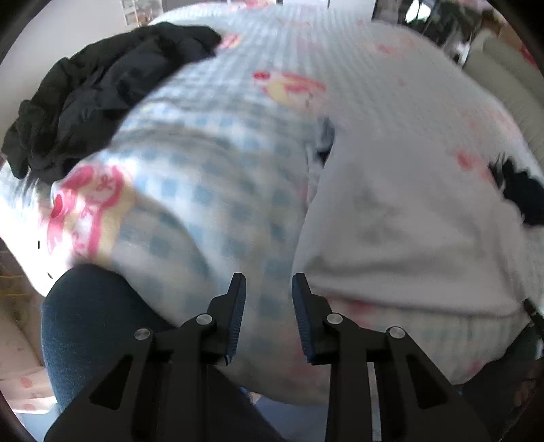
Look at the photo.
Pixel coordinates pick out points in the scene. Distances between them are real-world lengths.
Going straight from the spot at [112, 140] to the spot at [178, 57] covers 0.263 metres.
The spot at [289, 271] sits 0.155 metres from the camera.
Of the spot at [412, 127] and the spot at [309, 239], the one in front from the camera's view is the spot at [309, 239].
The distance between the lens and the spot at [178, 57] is 0.310 metres.
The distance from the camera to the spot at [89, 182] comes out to 0.155 metres.
